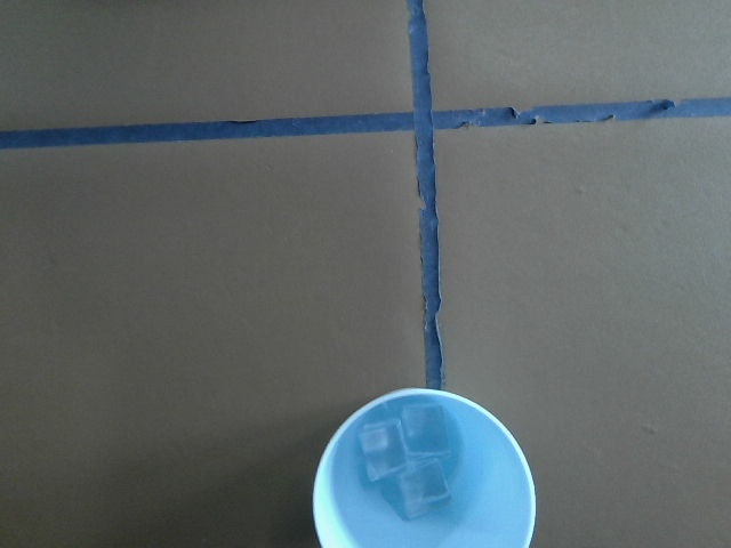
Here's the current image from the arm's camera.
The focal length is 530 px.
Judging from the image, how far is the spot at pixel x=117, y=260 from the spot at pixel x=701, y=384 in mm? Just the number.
307
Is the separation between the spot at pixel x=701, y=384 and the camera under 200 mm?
nope
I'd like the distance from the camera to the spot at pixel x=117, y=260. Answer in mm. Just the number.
278
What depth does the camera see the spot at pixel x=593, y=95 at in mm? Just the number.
279
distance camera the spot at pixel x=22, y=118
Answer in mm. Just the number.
285
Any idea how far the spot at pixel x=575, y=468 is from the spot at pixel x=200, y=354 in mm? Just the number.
198
